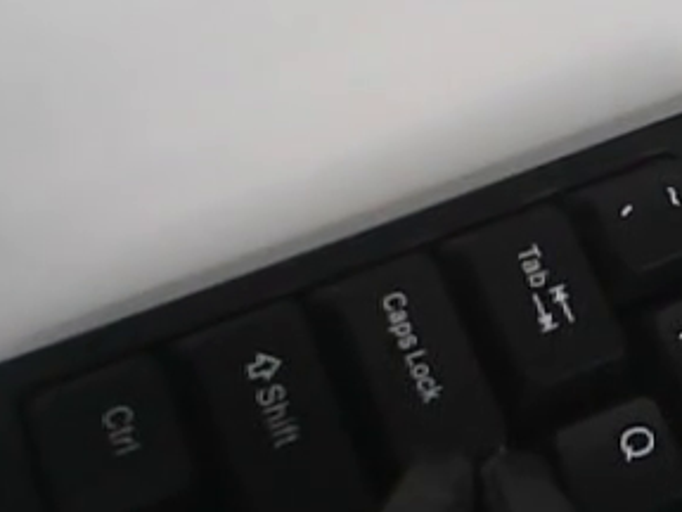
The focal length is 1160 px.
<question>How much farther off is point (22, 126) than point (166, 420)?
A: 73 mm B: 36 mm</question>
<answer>B: 36 mm</answer>
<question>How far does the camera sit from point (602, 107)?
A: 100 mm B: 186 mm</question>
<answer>B: 186 mm</answer>
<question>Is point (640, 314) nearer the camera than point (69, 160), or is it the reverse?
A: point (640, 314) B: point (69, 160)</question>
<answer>A: point (640, 314)</answer>
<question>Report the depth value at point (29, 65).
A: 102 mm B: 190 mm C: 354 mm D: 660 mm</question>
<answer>B: 190 mm</answer>
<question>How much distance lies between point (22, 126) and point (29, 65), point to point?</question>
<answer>11 mm</answer>
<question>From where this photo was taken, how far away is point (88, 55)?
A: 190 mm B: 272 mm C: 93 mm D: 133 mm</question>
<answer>A: 190 mm</answer>
